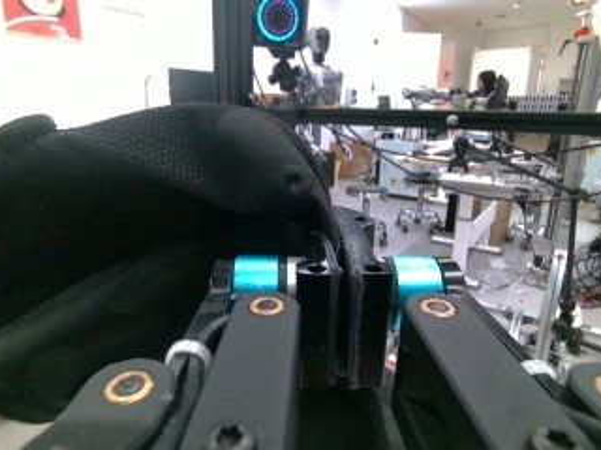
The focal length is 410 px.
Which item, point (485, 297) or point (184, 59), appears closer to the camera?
point (485, 297)

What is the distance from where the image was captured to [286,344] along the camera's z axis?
6.3cm

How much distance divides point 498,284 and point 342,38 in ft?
12.751

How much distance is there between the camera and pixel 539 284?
96.58 inches

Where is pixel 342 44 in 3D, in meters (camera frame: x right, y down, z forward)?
(0.532, -2.311, 5.176)

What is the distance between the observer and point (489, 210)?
2.801 m

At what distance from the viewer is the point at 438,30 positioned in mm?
4946

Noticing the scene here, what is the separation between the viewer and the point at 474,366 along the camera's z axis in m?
0.059

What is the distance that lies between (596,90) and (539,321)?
82.4 centimetres

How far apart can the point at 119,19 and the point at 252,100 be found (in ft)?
8.387

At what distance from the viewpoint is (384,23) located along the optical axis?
197.64 inches

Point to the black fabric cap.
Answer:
(77, 233)

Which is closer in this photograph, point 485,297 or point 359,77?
point 485,297

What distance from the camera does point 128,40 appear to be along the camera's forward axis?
304.7 centimetres

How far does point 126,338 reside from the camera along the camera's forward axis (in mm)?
111

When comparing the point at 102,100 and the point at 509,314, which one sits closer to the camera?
the point at 509,314

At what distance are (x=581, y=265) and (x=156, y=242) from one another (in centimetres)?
303.9

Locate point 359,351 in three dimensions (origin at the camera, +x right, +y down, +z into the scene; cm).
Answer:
(1.3, 2.7, 8.8)
